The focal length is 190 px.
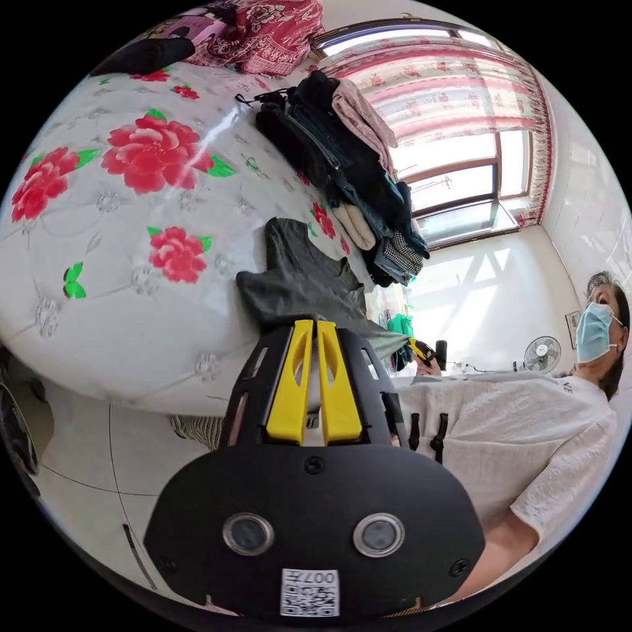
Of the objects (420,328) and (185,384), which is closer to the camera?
(185,384)

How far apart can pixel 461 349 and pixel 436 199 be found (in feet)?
6.772

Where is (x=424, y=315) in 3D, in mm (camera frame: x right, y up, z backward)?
(1486, 78, -2343)

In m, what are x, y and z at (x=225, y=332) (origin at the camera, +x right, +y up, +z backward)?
(-0.125, -0.015, -0.233)

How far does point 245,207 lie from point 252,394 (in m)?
0.364

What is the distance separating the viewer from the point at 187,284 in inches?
7.82

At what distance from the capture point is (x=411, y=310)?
7.907ft

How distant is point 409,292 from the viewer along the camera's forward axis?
2.515 meters

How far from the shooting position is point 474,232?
1841mm

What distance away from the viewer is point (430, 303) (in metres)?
2.315

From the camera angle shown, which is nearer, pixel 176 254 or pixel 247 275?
pixel 176 254

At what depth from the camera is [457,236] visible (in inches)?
77.65

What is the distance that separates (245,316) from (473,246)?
3039 millimetres

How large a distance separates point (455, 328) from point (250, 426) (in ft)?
8.801

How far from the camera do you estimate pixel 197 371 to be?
0.616 ft

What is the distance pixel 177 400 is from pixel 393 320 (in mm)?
1178

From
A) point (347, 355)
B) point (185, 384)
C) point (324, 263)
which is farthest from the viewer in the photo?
point (324, 263)

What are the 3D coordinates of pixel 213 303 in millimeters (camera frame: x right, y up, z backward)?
(-141, 24, -227)

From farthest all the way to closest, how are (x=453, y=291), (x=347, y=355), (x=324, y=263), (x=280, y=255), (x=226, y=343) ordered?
(x=453, y=291) → (x=324, y=263) → (x=280, y=255) → (x=226, y=343) → (x=347, y=355)

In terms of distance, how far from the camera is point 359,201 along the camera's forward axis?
2.128 ft

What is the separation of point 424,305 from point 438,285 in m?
0.354

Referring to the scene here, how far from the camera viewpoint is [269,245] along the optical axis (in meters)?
0.338

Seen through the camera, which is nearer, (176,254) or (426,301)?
(176,254)
